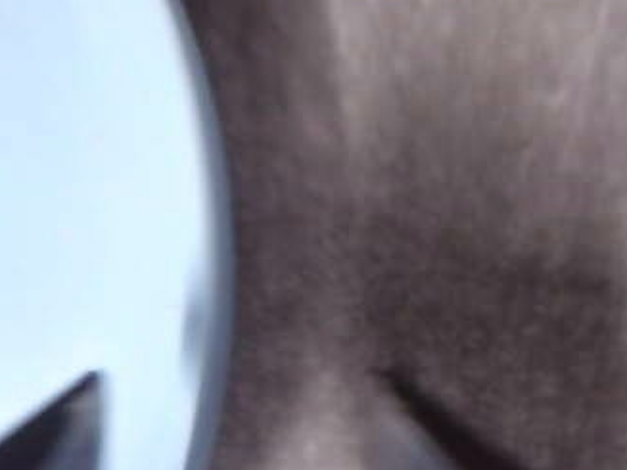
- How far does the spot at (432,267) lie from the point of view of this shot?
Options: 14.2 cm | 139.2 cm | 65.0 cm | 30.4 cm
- 14.2 cm
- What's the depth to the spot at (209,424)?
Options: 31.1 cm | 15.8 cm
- 15.8 cm
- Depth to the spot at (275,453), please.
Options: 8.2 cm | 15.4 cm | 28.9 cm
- 15.4 cm
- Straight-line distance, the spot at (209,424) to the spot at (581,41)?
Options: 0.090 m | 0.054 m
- 0.090 m
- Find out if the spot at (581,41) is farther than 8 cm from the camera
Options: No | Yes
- Yes
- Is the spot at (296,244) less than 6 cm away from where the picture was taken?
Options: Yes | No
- No
